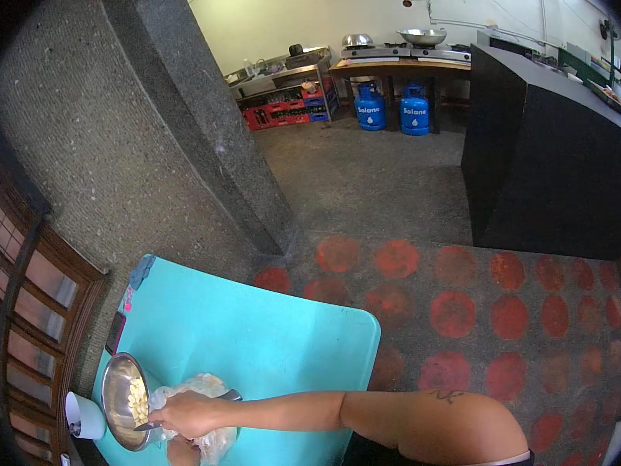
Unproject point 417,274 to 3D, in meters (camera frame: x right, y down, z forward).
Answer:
(0.574, 0.220, 1.176)

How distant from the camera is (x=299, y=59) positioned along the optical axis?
220.5 centimetres

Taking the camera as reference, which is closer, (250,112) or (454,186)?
(454,186)

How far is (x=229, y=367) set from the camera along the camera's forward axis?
1.473ft

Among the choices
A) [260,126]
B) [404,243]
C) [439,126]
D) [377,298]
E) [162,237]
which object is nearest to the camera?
[162,237]

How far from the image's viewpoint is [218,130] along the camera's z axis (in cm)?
88.1

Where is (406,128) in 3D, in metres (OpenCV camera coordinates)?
(0.917, -1.017, 2.017)

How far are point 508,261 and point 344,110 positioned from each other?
7.490 feet

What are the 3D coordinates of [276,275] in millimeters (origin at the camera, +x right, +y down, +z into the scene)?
(-206, 251, 1402)

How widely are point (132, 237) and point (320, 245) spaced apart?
1055 millimetres

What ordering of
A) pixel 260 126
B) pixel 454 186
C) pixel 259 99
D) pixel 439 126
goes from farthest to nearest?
pixel 260 126
pixel 259 99
pixel 439 126
pixel 454 186

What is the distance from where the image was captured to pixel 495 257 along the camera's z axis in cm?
107.9

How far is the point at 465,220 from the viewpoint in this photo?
140.1 cm

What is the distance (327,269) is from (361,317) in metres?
0.906

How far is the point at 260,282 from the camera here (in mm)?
1431

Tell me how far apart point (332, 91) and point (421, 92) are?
112.8 centimetres

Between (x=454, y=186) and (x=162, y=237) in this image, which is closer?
(x=162, y=237)

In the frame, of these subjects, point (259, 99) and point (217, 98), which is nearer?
point (217, 98)

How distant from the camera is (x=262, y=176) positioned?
1.201 meters

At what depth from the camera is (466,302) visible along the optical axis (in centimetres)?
99.4

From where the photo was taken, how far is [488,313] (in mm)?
905

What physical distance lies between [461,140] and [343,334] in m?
2.036

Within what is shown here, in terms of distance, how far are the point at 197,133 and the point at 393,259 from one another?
114.7 cm
